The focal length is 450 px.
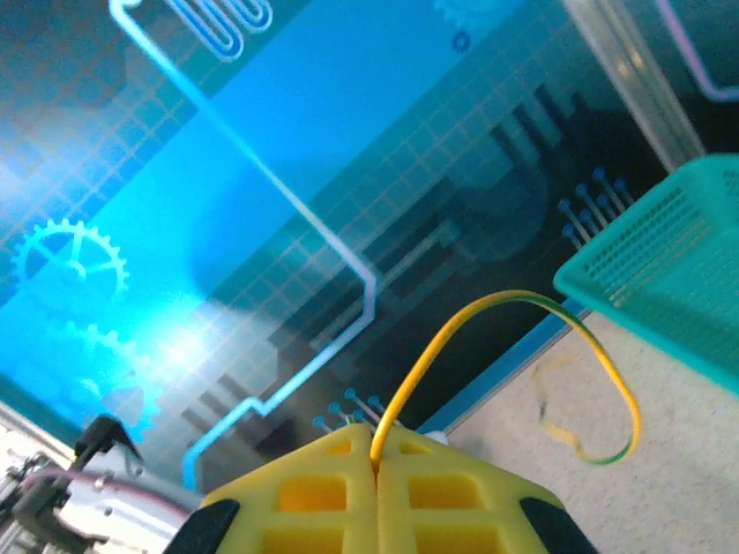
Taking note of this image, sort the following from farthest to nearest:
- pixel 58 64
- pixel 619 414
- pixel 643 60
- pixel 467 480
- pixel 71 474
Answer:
pixel 643 60 → pixel 58 64 → pixel 619 414 → pixel 71 474 → pixel 467 480

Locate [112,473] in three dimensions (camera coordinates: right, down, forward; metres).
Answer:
(-0.217, 0.161, 0.375)

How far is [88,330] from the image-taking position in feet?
2.202

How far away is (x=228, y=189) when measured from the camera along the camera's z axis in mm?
645

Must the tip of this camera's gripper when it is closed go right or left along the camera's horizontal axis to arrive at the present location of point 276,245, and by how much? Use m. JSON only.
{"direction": "left", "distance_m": 0.143}

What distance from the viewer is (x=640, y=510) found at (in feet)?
1.425

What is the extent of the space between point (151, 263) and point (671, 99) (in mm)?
807

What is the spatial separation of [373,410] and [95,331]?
17.86 inches

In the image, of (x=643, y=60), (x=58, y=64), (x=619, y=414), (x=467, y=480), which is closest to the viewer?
(x=467, y=480)

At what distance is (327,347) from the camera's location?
731 mm

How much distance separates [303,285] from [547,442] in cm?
40.4

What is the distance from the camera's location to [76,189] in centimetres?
61.8

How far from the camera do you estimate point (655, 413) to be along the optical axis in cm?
49.6

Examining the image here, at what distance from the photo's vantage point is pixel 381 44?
622mm

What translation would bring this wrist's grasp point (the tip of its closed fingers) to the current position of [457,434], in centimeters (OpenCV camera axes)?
(13.2, 20.1, 60.1)

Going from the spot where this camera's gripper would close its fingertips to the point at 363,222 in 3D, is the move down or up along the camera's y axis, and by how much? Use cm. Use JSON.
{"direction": "up", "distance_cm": 12.4}

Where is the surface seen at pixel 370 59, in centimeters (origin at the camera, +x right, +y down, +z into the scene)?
(-0.1, -30.9, 62.5)

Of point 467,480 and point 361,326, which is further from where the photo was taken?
point 361,326

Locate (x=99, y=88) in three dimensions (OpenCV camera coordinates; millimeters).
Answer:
(-357, -255, 589)

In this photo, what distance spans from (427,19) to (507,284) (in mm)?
416

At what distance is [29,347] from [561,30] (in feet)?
2.995

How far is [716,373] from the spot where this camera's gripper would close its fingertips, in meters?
0.400

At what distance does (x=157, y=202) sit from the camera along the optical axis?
637mm

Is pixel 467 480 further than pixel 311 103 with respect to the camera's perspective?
No

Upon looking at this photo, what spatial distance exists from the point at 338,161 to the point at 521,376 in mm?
424

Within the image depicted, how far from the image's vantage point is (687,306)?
56.6cm

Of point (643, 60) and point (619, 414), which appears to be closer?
point (619, 414)
